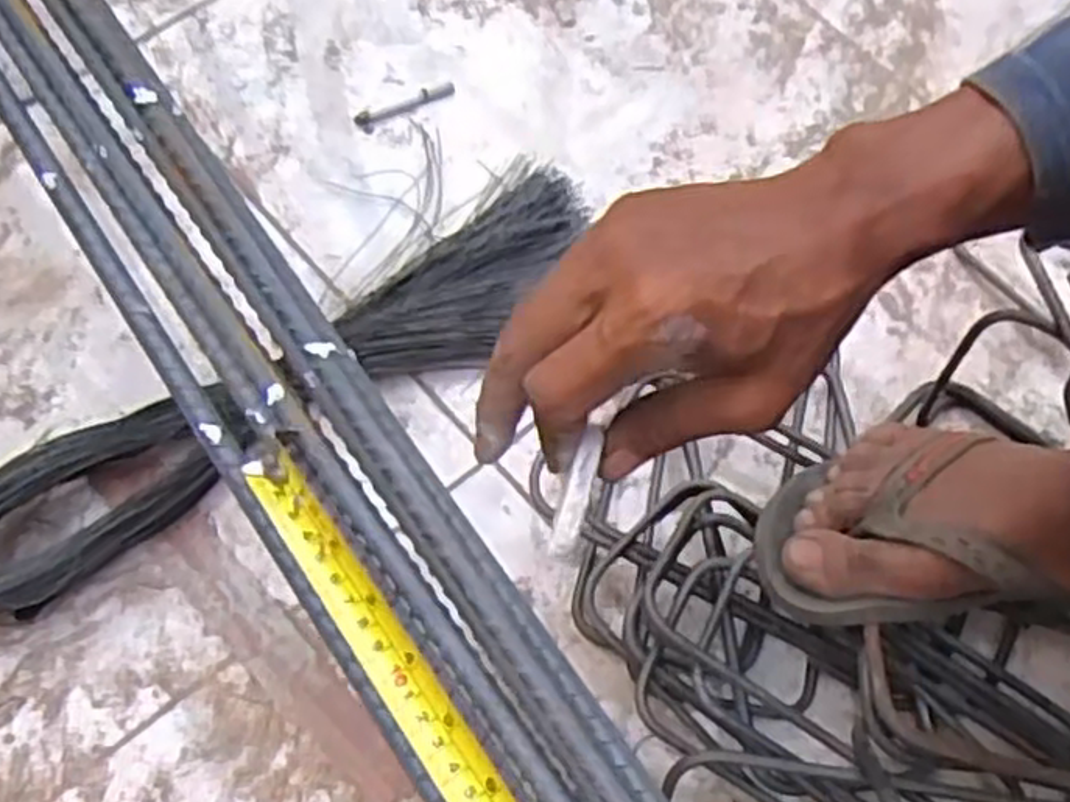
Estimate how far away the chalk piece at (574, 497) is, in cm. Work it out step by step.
Opposite edges: (595, 422), (556, 556)
Physical size ≈ 4.7 cm
Size in pixels = √((595 − 556)² + (556 − 422)²) = 140 px
Focal length ≈ 1030 px
Distance from the camera = focal length × physical size ÷ size in pixels = 1030 × 4.7 ÷ 140 = 34.6 cm
